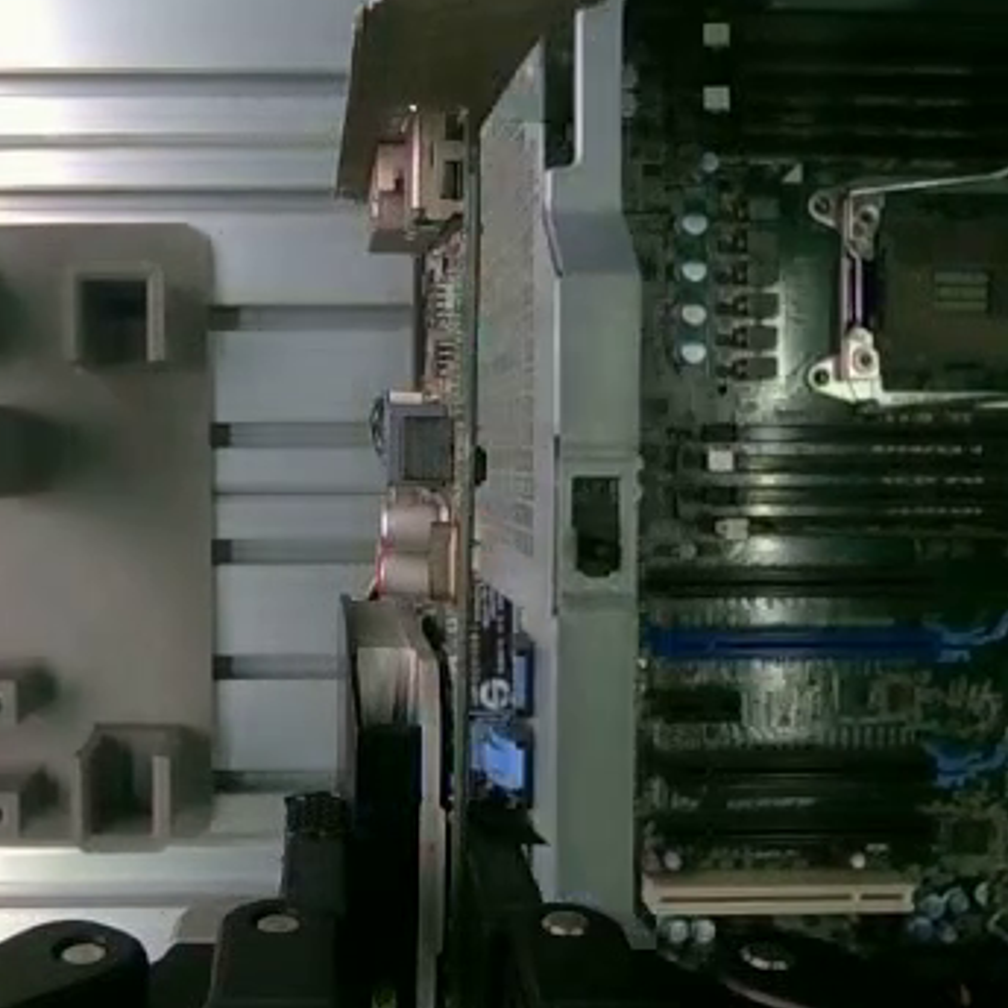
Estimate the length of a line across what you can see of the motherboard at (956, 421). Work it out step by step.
True size ≈ 30.6 cm
Edge pixels: (956, 16), (956, 942)
Size in the image = 942 - 16 = 926 px
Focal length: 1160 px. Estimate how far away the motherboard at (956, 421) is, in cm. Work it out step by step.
Distance = focal length * true size / size in the image = 1160 * 30.6 / 926 = 38.3 cm
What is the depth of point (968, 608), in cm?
38.2
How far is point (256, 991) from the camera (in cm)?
9.4
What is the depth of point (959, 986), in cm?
36.3
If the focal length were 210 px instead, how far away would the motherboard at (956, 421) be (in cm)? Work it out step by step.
Distance = focal length * true size / size in the image = 210 * 30.6 / 926 = 6.9 cm
